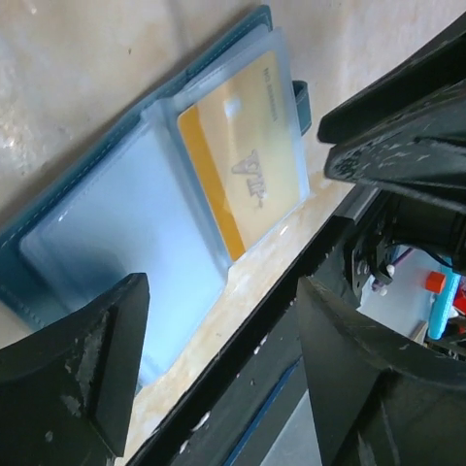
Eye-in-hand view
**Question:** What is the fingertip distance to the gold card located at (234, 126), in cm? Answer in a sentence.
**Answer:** The gap between the jaw tips and the gold card located at (234, 126) is about 6.7 cm.

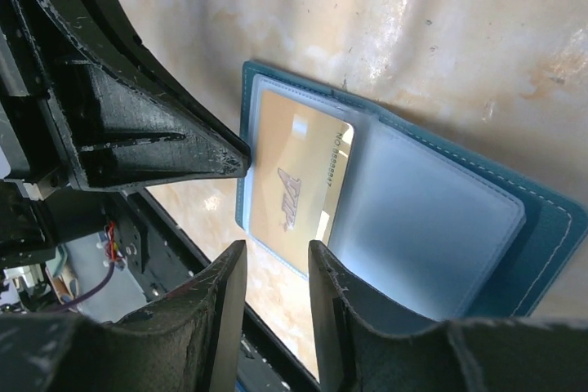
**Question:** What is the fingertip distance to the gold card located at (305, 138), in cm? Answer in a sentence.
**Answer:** The gap between the jaw tips and the gold card located at (305, 138) is about 5.0 cm.

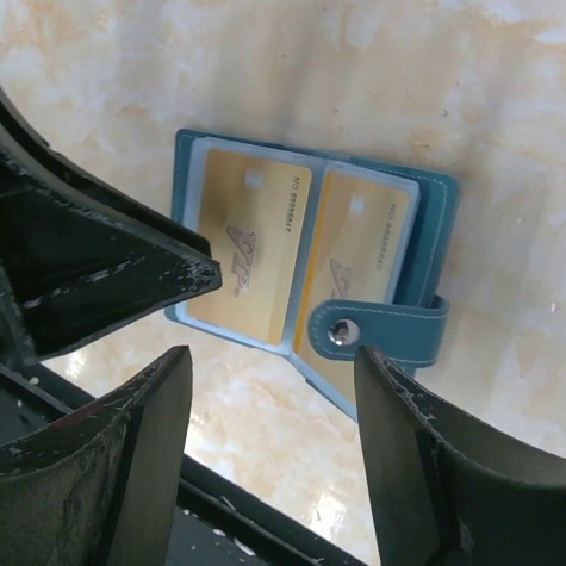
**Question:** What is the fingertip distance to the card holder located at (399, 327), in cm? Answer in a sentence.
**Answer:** The gap between the jaw tips and the card holder located at (399, 327) is about 5.6 cm.

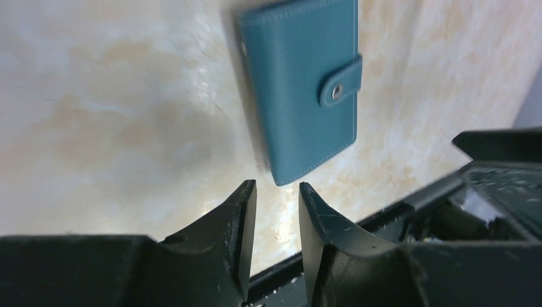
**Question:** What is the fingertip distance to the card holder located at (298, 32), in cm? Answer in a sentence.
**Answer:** The gap between the jaw tips and the card holder located at (298, 32) is about 8.2 cm.

